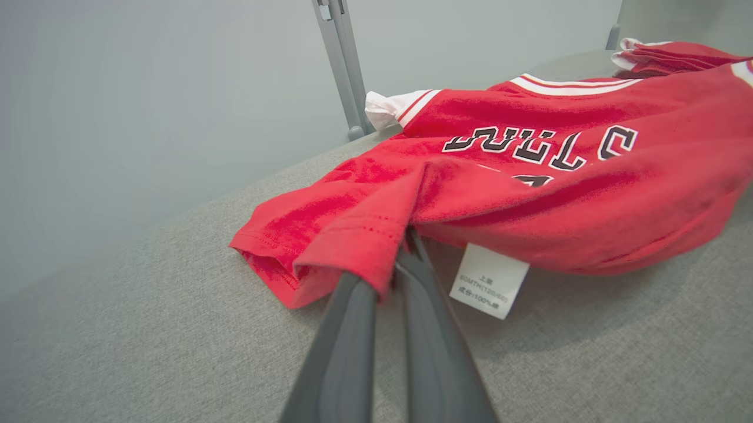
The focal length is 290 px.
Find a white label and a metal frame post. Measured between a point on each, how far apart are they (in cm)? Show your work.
White label: at (488, 281), depth ≈ 12.4 cm
Metal frame post: at (342, 65), depth ≈ 58.6 cm
Gap in the image plane ≈ 33.5 cm
Depth gap = 58.6 - 12.4 = 46.2 cm
Straight-line distance = √(gap in the image plane² + depth gap²) = √(33.5² + 46.2²) = 57.1 cm
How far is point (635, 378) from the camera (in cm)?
13.6
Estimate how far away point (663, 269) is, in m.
0.17
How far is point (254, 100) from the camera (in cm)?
54.5
